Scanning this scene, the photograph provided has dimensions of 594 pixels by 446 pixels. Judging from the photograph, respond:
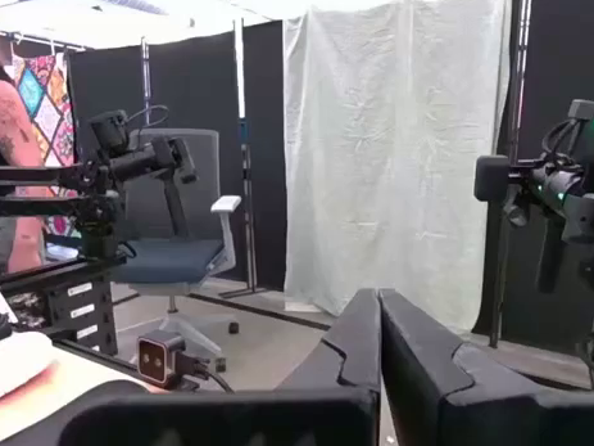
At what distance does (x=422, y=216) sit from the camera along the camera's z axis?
2144mm

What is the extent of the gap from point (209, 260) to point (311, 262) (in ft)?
2.69

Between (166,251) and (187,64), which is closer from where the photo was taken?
(166,251)

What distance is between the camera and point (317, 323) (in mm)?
2380

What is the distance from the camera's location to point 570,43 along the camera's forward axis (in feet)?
5.87

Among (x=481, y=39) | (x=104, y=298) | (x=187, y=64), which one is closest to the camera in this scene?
(x=104, y=298)

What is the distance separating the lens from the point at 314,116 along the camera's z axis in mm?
2464

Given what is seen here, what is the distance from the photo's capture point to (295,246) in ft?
8.67

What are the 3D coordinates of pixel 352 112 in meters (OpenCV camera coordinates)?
(0.314, -0.620, 2.327)

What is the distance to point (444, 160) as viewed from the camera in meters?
2.06

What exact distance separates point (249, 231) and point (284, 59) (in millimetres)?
1127

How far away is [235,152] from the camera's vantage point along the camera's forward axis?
283.8 centimetres

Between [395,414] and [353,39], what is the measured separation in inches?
96.14

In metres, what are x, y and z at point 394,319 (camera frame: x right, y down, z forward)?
(0.020, 0.020, 0.083)

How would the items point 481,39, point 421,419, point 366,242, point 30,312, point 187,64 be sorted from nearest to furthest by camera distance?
point 421,419
point 30,312
point 481,39
point 366,242
point 187,64

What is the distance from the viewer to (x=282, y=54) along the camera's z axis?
8.437ft

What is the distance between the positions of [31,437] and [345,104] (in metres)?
2.23

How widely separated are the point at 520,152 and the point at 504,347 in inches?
37.92

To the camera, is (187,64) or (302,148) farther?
(187,64)

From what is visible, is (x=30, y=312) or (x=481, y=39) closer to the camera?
(x=30, y=312)

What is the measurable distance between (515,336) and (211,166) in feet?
5.71

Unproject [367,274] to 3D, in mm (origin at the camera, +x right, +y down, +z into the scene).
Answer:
(409, 296, 2360)

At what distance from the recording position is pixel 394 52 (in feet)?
7.05
